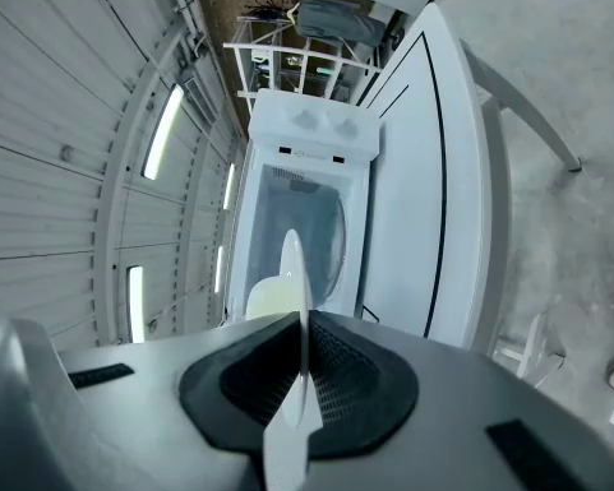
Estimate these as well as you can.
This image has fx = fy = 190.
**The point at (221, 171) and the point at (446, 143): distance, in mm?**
4957

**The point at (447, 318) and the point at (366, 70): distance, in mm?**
3103

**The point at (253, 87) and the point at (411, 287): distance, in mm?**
3501

